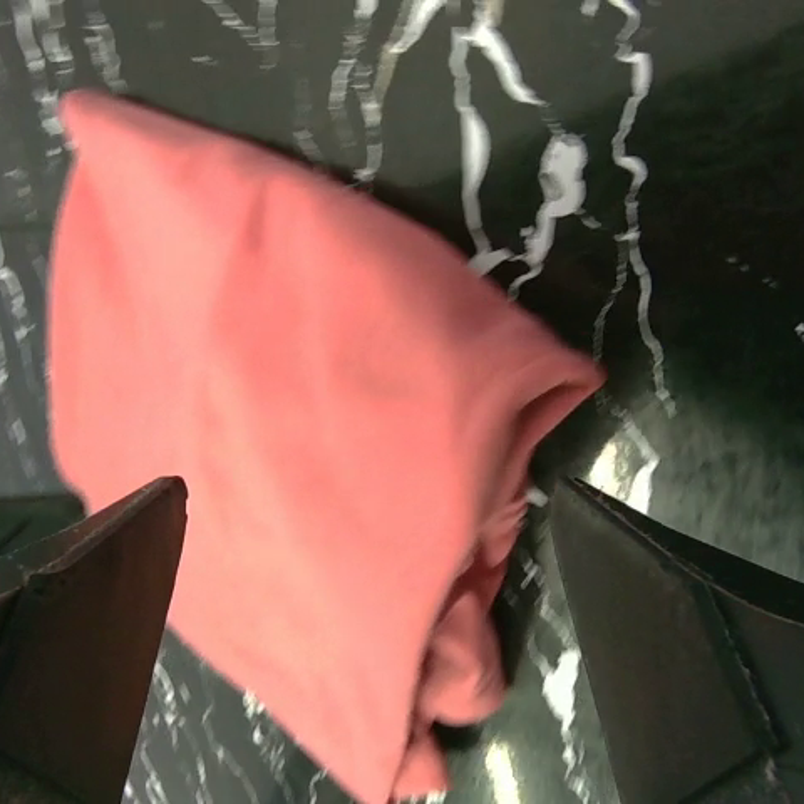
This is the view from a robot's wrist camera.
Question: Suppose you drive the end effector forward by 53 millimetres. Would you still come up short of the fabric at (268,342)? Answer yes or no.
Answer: yes

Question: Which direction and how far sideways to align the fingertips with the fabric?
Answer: left: 33 millimetres

